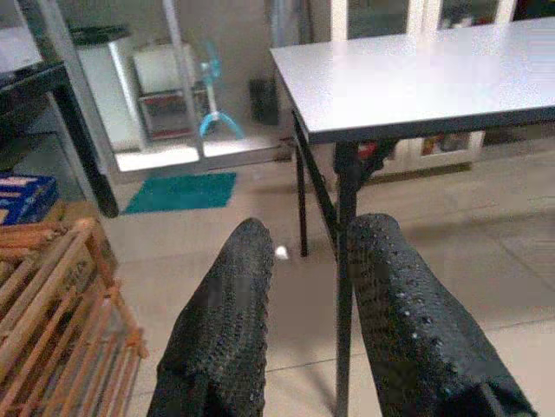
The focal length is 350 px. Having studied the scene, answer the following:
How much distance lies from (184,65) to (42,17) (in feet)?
1.786

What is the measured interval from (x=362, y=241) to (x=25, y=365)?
818 millimetres

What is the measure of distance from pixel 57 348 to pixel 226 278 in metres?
0.800

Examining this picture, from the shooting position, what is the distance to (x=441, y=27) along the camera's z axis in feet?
4.588

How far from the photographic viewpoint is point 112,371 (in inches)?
35.73

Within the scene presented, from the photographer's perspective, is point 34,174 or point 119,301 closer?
point 119,301

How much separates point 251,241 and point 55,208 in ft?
3.715

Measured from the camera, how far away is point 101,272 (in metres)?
0.812

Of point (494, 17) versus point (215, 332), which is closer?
point (215, 332)

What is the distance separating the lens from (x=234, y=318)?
0.208 ft

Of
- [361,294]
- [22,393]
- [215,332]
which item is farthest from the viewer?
[22,393]

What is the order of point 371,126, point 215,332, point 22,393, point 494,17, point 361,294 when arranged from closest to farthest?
1. point 215,332
2. point 361,294
3. point 371,126
4. point 22,393
5. point 494,17

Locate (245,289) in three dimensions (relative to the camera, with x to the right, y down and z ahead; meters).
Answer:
(-0.006, 0.016, 0.068)

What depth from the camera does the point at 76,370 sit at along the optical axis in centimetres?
89.1

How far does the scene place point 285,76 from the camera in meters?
0.682

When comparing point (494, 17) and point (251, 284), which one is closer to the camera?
point (251, 284)

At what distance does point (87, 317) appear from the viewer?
879 mm

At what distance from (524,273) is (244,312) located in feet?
4.259

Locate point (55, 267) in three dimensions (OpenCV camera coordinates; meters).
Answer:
(-0.404, 0.111, 0.635)

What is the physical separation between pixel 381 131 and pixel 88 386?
0.907m

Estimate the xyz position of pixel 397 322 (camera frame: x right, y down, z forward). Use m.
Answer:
(0.021, 0.021, 0.064)

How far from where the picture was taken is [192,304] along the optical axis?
72mm

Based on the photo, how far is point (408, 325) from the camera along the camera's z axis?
0.062 m
